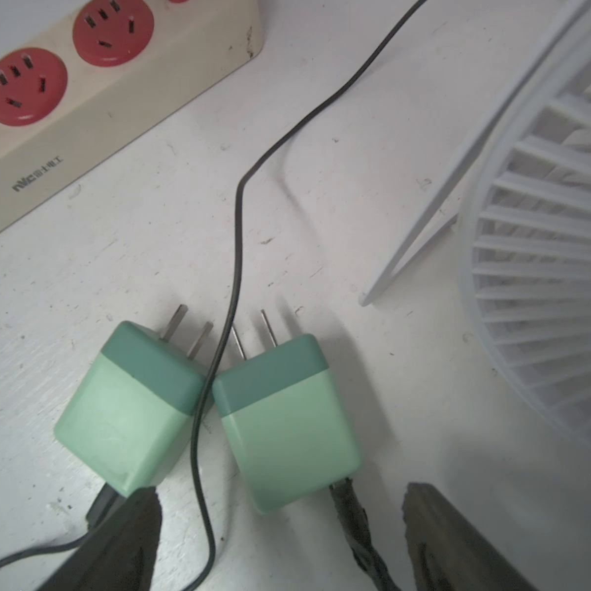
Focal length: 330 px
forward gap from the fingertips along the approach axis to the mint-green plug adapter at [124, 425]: 21 millimeters.
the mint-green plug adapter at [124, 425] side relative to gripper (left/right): Left.
